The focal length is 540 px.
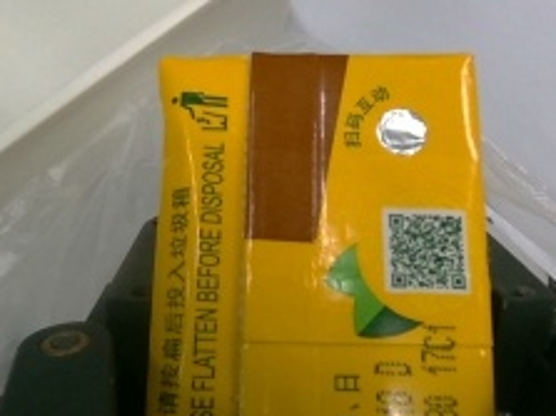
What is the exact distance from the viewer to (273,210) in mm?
76

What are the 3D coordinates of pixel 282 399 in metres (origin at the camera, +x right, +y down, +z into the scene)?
(0.001, 0.025, 0.069)

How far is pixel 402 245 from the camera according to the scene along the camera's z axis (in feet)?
0.243

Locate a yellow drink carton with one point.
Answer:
[322, 282]

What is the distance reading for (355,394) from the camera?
69 mm

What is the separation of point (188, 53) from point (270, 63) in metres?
0.108

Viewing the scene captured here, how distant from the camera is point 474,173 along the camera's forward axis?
77 mm

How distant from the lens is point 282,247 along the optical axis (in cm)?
7.4

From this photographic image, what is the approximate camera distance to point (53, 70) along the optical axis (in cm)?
23.7

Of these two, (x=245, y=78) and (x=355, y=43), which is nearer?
(x=245, y=78)

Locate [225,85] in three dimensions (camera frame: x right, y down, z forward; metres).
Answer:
(-0.008, -0.018, 0.082)

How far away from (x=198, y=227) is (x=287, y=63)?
0.092 ft

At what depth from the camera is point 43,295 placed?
211mm

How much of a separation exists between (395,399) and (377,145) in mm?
35

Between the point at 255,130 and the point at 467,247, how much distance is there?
0.034 meters

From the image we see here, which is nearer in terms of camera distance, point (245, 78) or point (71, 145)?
point (245, 78)

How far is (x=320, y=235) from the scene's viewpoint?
7.5 cm

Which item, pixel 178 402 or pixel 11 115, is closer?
pixel 178 402
